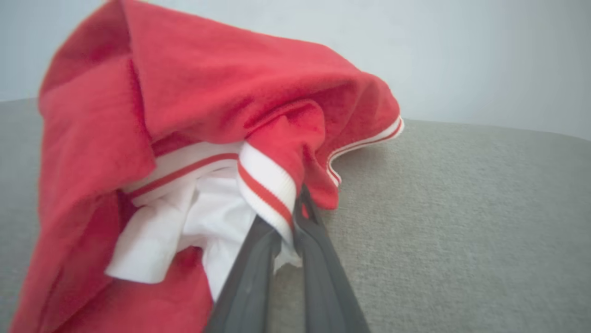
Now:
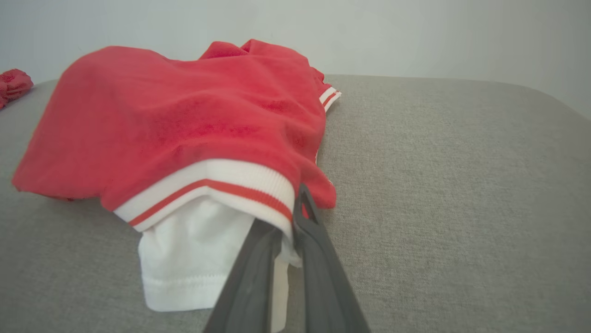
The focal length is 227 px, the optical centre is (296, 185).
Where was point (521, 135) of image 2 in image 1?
out of view
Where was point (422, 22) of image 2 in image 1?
[464, 50]
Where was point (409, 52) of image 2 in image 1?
[444, 84]
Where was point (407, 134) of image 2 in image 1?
[502, 280]
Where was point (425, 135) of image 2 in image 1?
[530, 282]
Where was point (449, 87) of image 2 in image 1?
[519, 155]
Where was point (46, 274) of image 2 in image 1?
out of view
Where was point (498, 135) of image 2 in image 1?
out of view
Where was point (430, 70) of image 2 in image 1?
[466, 106]
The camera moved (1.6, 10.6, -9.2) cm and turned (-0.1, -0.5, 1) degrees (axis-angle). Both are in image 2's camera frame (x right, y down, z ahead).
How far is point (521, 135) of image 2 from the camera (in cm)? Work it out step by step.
Match in image 1: out of view, so can't triangulate
Estimated depth ≈ 22.3 cm
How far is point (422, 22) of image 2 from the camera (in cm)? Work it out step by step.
Match in image 1: (464, 50)
Lens distortion: small
Corrected for the turn = (464, 50) rotated by (0.1, 0.5, -1) degrees = (465, 46)
Parallax in x = 465 − 422 = 43 px
Pixels from centre = 465 − 296 = 169 px
Depth = (focal length × move right − pixels from centre × move ahead) / parallax = (227 × 1.6 − 169 × (-9.2)) / 43 = (363.2 − (-1554.8)) / 43 = 1918 / 43 = 44.6 cm
